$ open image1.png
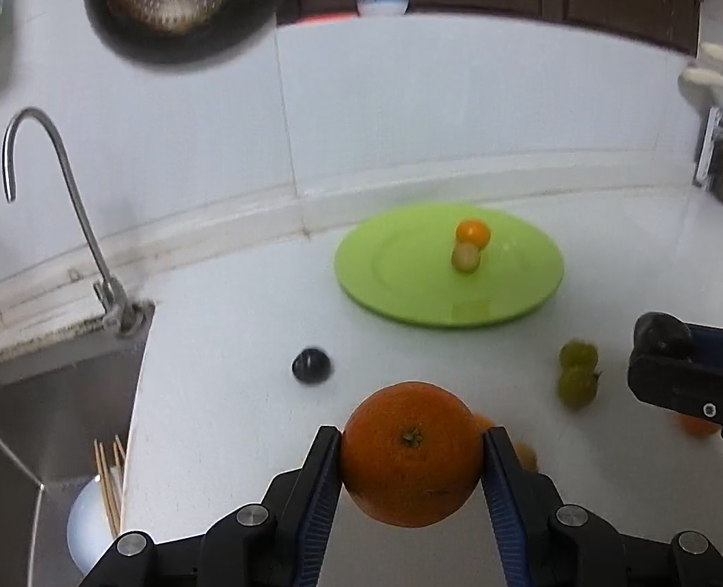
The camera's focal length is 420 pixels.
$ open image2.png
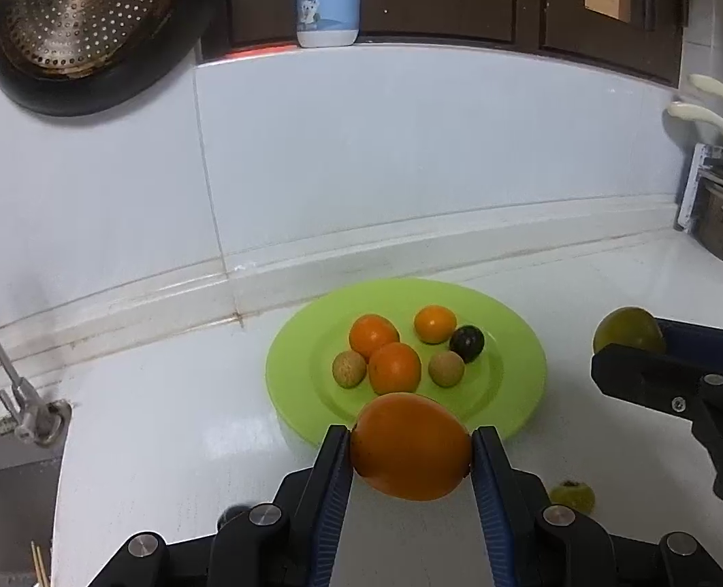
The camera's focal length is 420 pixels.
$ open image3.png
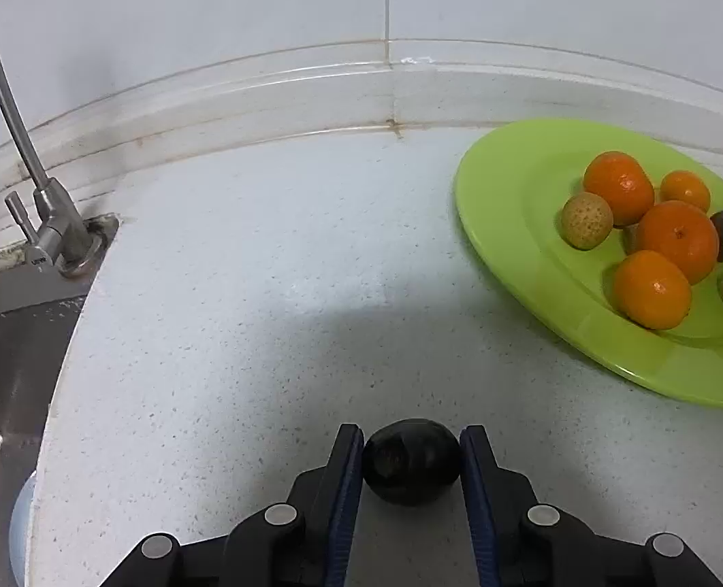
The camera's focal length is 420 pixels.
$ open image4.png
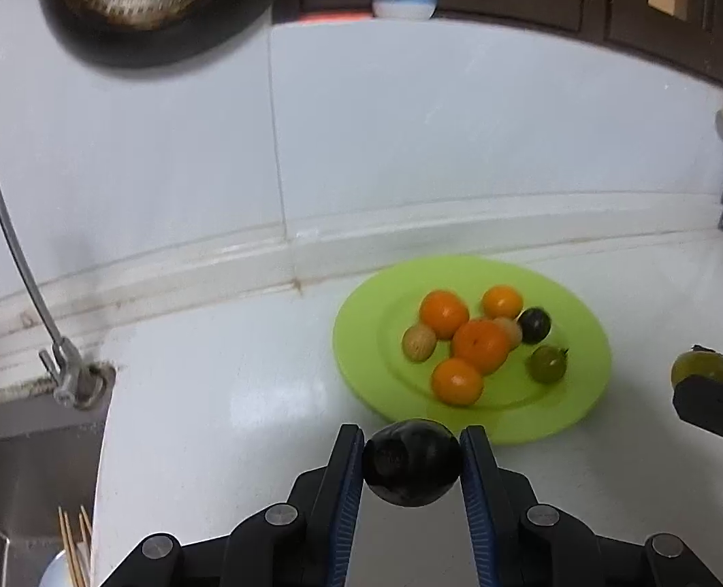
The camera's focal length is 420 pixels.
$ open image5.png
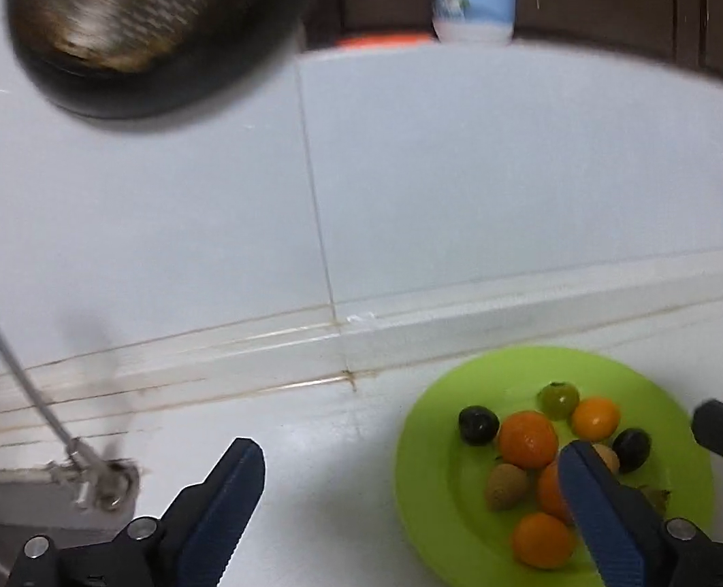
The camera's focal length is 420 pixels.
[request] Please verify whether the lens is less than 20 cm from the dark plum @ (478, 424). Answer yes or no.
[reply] No.
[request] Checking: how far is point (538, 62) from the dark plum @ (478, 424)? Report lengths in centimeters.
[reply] 25.4 cm.
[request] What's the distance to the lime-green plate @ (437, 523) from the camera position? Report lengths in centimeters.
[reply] 20.9 cm.
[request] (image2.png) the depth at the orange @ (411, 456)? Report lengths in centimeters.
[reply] 10.1 cm.
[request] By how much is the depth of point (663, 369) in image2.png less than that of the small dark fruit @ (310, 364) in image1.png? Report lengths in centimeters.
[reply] 18.6 cm.
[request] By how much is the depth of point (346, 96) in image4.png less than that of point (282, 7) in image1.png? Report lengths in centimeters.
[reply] 7.1 cm.
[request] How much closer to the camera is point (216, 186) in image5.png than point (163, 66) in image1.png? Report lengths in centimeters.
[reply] 9.7 cm.
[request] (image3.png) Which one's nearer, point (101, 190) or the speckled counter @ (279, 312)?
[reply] The speckled counter @ (279, 312).
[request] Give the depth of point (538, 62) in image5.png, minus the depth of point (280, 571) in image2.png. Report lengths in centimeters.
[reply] 17.8 cm.
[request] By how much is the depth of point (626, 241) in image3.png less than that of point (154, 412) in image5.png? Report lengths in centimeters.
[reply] 15.1 cm.
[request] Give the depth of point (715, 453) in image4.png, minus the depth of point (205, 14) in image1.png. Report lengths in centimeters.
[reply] -10.5 cm.
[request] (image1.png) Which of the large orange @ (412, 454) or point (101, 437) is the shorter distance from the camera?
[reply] The large orange @ (412, 454).
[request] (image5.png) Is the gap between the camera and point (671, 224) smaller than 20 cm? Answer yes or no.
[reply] No.
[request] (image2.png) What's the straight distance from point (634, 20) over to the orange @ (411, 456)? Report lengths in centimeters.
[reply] 72.9 cm.
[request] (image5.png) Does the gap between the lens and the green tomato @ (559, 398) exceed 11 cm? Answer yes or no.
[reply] Yes.
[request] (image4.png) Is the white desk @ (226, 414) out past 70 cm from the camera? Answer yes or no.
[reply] No.
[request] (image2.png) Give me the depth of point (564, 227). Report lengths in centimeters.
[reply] 50.3 cm.
